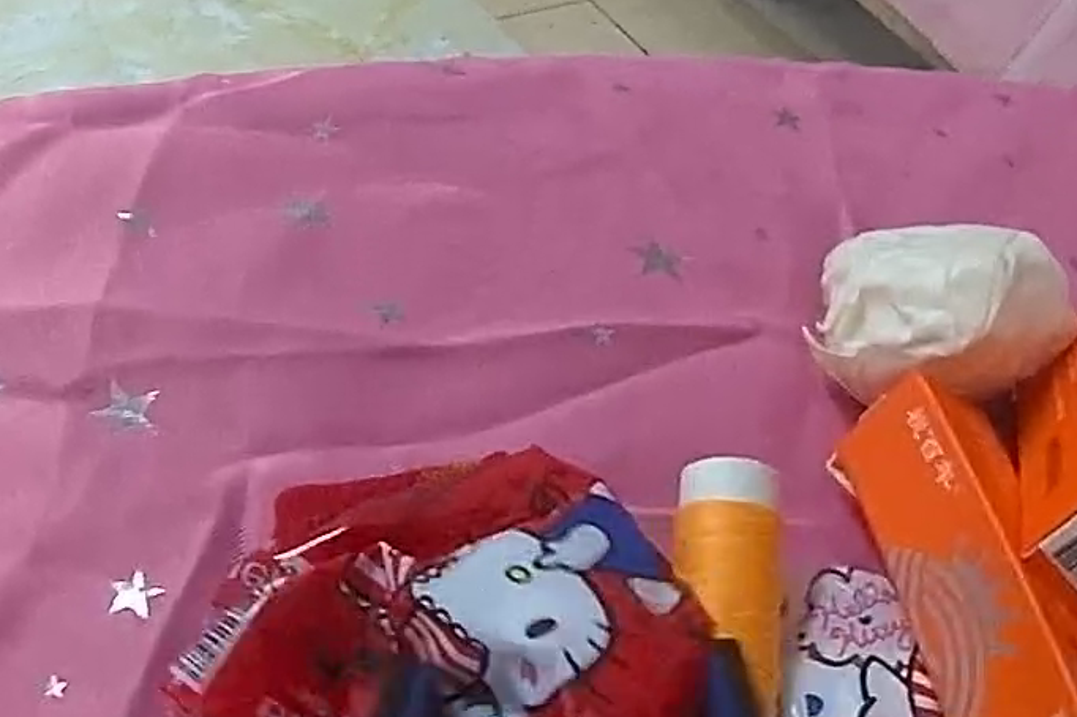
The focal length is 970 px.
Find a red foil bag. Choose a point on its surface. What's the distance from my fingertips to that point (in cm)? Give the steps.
Where the fingertips would meet: at (559, 694), depth ≈ 13.1 cm
Red foil bag: at (507, 574), depth ≈ 12.2 cm
Ahead = object depth − fingertip depth = 12.2 − 13.1 = -0.9 cm
Right of the fingertips ≈ -0.7 cm
Down from the fingertips ≈ -1.8 cm
Distance = √(ahead² + right² + down²) = √((-0.9)² + (-0.7)² + (-1.8)²) = 2.1 cm
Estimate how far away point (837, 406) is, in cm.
20.1
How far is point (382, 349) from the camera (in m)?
0.187
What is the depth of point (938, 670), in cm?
14.6
